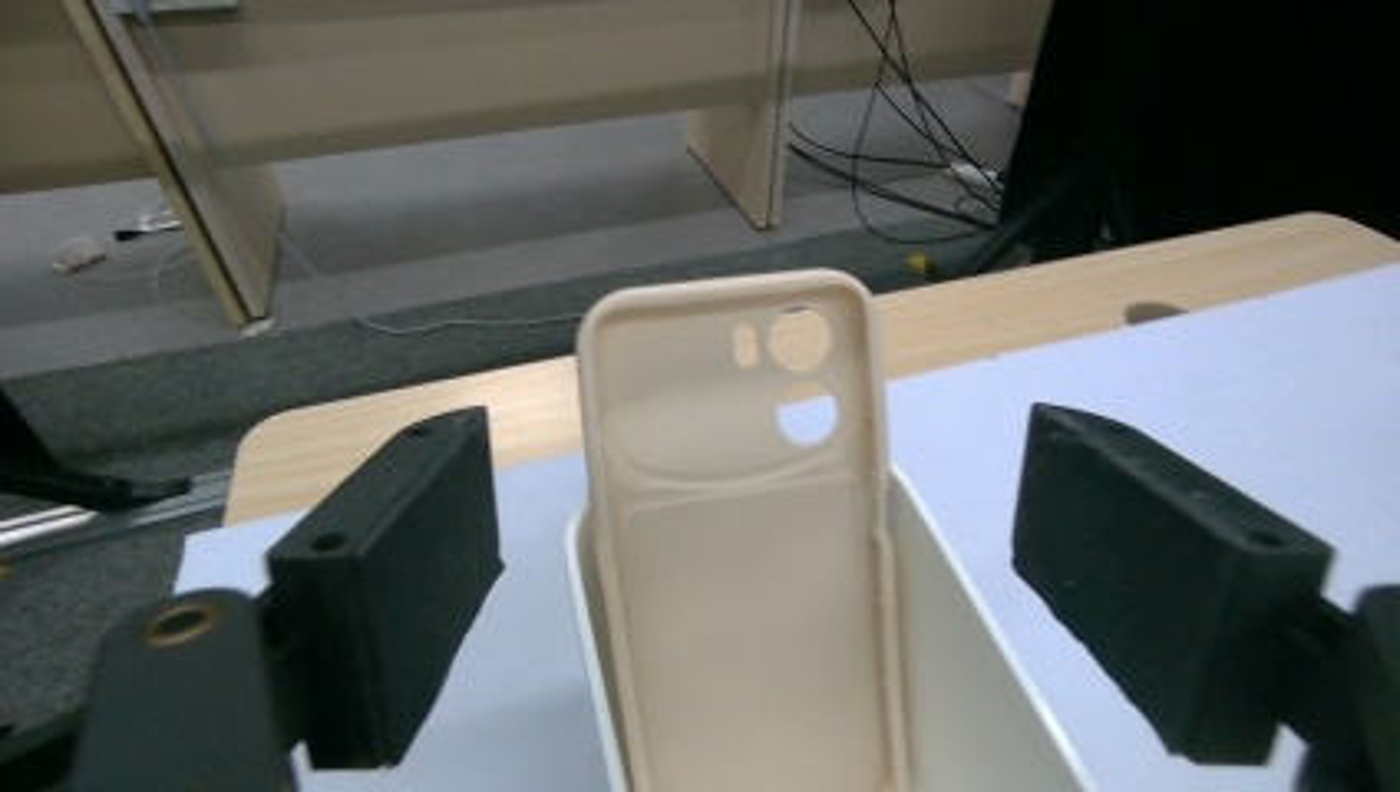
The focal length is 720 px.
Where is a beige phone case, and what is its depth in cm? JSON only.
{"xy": [737, 499], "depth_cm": 20.5}
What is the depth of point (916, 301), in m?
0.478
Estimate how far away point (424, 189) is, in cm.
201.9
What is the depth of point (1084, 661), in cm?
26.9
